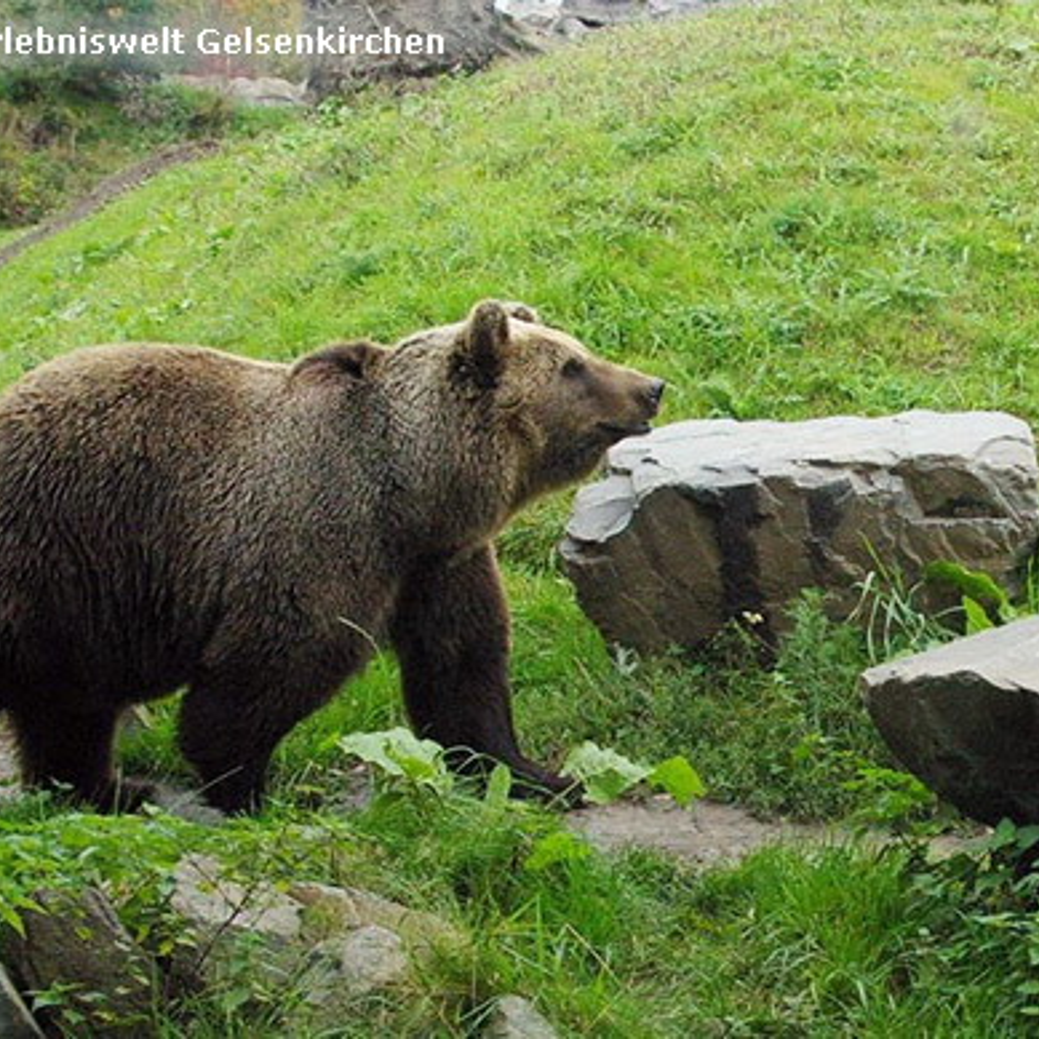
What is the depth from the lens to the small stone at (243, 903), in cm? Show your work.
Edge pixels: (172, 879), (299, 935)
True size across the line of sight ≈ 33.1 cm
Size in the image = √((299 − 172)² + (935 − 879)²) = 139 px
Focal length ≈ 3620 px
Distance = focal length × true size ÷ size in the image = 3620 × 33.1 ÷ 139 = 862.0 cm
